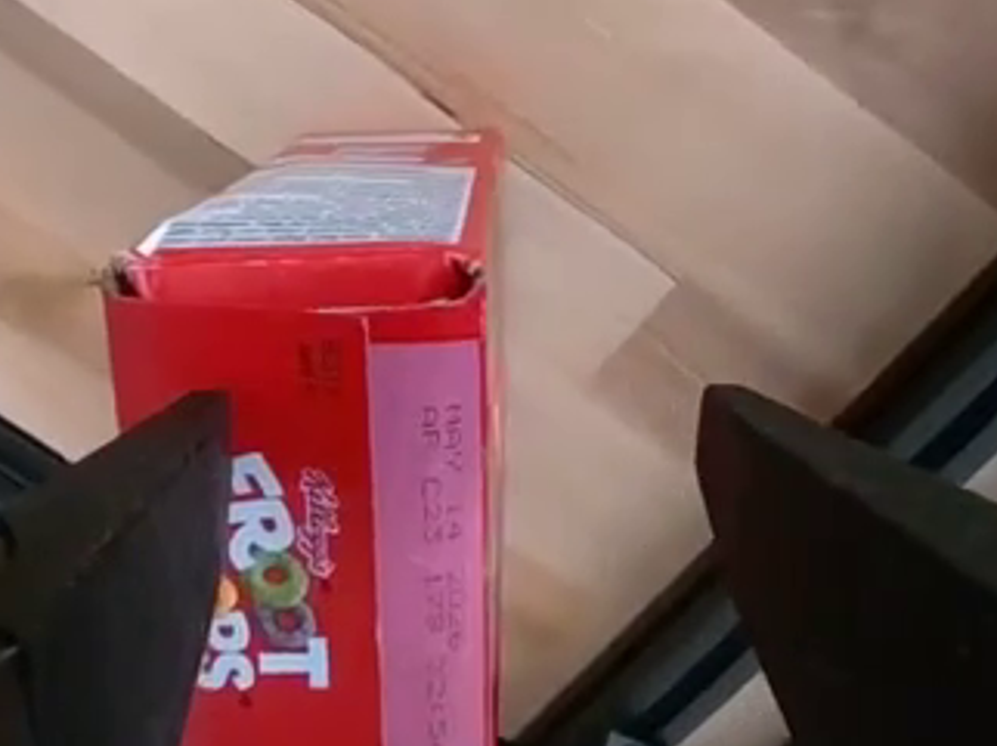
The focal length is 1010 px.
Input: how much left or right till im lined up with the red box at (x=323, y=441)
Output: My estimate is 1.7 cm to the left.
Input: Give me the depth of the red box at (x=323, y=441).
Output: Approximately 11.0 cm.
